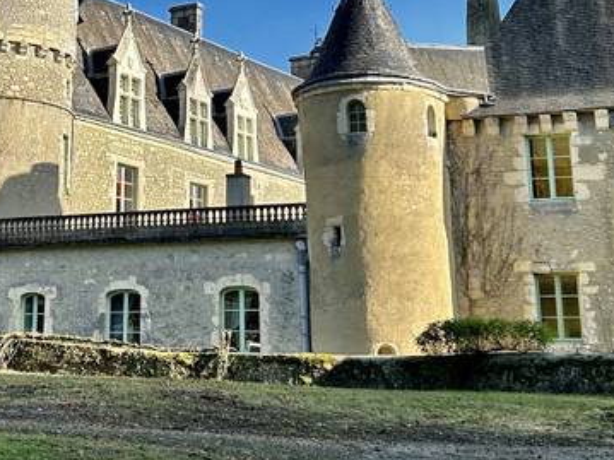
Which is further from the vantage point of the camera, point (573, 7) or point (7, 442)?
point (573, 7)

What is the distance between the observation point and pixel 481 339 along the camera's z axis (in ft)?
68.8

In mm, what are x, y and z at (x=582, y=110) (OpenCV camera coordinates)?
(5138, -2311, 22907)

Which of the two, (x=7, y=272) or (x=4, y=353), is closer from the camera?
(x=4, y=353)

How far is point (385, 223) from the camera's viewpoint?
21921mm

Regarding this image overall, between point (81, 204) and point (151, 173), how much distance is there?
3.40 m

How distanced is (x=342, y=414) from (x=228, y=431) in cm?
172

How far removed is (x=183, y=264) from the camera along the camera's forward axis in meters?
23.9

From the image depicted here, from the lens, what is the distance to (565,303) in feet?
74.8

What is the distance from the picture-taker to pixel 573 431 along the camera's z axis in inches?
504

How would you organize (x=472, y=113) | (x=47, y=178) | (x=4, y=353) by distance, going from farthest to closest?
(x=47, y=178) > (x=472, y=113) > (x=4, y=353)

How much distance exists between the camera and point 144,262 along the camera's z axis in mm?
24324

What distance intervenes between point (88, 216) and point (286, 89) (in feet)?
65.5

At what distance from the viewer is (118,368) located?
59.3 feet

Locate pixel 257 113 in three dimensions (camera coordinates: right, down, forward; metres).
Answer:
(-1.69, -3.96, 39.62)

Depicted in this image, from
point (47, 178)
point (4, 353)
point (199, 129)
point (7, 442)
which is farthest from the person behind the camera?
point (199, 129)

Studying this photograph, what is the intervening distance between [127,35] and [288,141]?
365 inches

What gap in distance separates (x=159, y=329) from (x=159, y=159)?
36.9 feet

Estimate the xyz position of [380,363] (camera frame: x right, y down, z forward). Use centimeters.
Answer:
(103, 194, 1779)

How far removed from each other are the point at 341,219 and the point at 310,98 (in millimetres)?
2477

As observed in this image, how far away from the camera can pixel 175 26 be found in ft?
131

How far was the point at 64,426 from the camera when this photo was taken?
11.1 meters

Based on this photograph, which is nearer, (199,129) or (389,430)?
(389,430)
